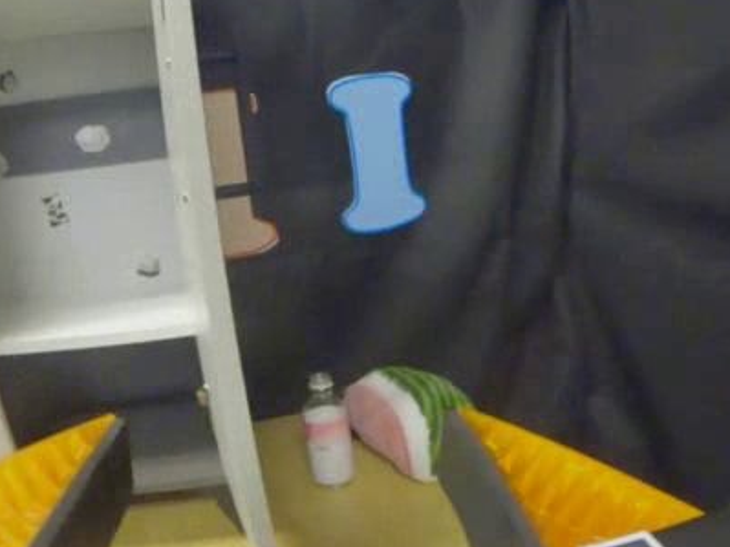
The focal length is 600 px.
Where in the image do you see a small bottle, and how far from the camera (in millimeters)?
[324,434], 804 millimeters

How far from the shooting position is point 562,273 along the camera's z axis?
121.1 cm

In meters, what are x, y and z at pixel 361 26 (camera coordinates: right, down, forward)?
(0.003, -0.486, 0.941)

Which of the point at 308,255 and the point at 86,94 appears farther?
the point at 308,255

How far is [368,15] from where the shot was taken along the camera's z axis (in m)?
0.939

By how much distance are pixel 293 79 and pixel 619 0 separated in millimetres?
631

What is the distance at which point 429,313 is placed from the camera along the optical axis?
1133 mm

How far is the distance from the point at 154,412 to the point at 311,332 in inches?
13.59

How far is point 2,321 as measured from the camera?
0.656 m

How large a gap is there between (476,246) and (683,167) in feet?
1.385

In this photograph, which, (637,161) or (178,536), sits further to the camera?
(637,161)

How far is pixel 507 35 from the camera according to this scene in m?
0.986

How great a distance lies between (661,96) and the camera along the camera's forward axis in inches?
35.12

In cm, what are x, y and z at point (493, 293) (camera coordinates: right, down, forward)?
(26.1, 5.2, 117.4)

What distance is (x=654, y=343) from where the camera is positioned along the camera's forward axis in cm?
103.8

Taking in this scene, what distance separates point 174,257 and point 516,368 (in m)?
0.802

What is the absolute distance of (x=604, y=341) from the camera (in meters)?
1.161
